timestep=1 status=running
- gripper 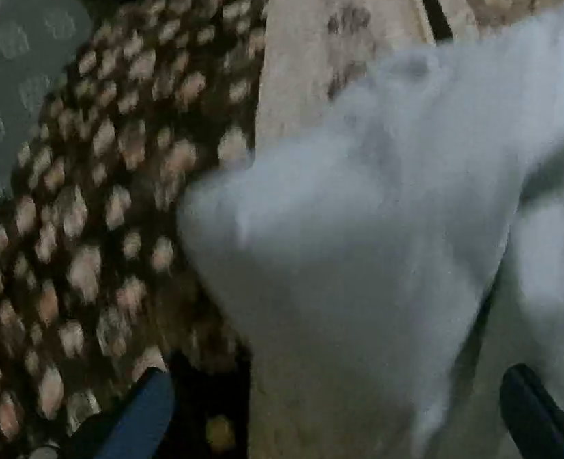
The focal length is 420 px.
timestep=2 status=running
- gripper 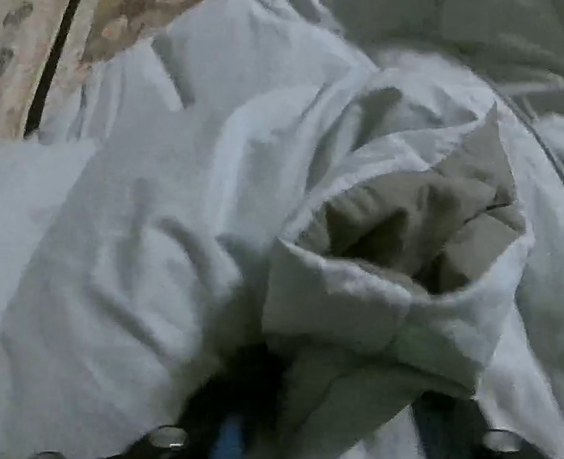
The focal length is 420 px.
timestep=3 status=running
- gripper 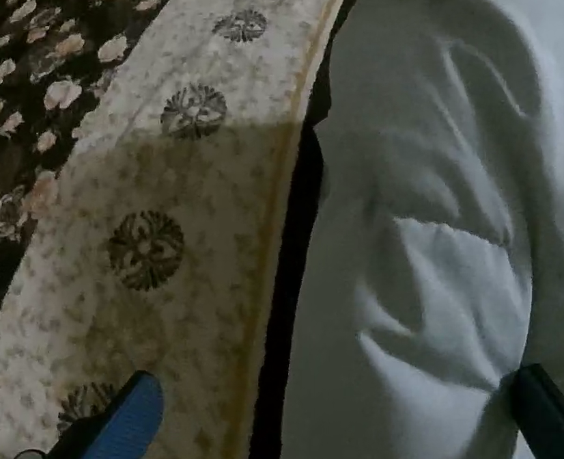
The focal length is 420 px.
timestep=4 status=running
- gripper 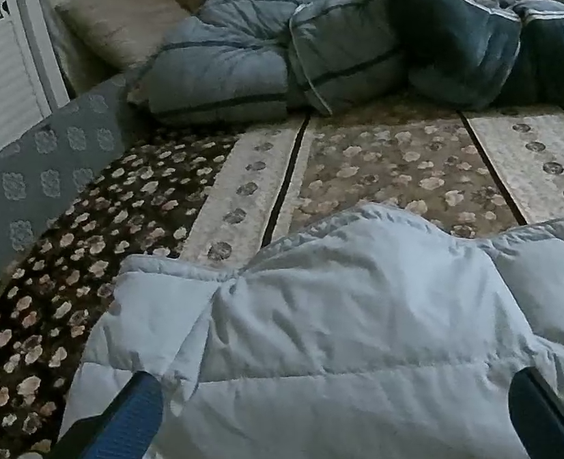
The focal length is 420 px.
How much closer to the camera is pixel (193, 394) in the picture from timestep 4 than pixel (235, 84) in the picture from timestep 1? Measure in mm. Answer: 89 mm
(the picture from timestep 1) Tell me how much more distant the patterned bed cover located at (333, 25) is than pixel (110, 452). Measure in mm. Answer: About 305 mm
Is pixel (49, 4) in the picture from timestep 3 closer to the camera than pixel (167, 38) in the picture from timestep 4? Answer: Yes
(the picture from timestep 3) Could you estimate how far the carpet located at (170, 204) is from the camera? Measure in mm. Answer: About 204 mm
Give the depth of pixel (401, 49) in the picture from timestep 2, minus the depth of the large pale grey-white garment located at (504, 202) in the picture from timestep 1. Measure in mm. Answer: 138 mm
